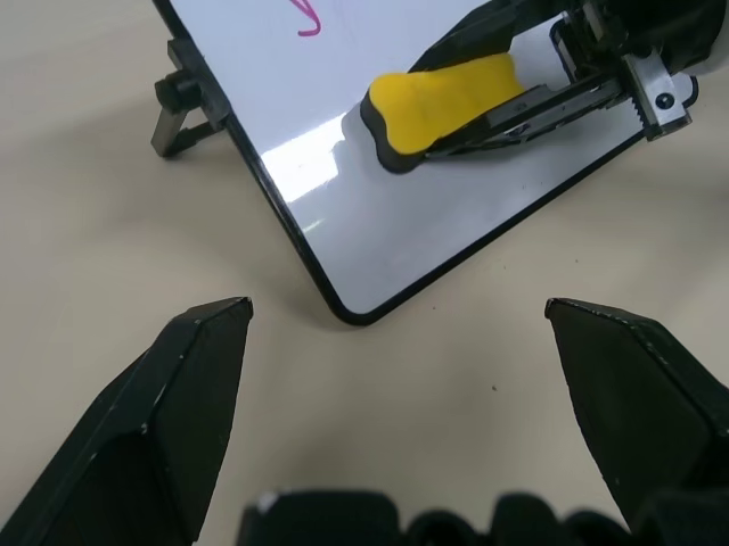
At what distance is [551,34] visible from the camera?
7.52 inches

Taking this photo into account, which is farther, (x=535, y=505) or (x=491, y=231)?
(x=491, y=231)

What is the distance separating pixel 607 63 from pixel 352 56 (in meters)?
0.099

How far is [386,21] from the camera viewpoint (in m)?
0.193

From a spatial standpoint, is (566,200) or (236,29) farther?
(566,200)

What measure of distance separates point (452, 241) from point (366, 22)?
101 mm

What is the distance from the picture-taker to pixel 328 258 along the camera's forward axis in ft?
0.568

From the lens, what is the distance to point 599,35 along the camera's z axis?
0.161m

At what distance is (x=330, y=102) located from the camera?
18.0cm

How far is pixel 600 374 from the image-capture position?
0.083 meters

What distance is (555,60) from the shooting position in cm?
20.6

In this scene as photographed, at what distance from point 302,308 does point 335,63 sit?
0.102 meters

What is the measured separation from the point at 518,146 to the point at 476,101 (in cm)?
4.6

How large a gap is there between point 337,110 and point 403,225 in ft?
0.176

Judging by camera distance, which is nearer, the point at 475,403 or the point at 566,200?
the point at 475,403

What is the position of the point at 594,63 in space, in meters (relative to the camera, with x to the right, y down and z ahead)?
(0.089, -0.083, 0.173)

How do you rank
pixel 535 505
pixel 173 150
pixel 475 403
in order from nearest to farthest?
1. pixel 535 505
2. pixel 475 403
3. pixel 173 150

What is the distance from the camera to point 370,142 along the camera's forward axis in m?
0.186

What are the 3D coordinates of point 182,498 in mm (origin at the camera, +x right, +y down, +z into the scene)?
(-27, 33, 66)

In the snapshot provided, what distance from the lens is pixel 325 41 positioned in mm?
182

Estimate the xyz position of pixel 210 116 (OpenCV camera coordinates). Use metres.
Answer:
(-0.056, -0.058, 0.162)

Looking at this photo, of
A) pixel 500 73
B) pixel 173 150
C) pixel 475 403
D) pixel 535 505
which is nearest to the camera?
pixel 535 505
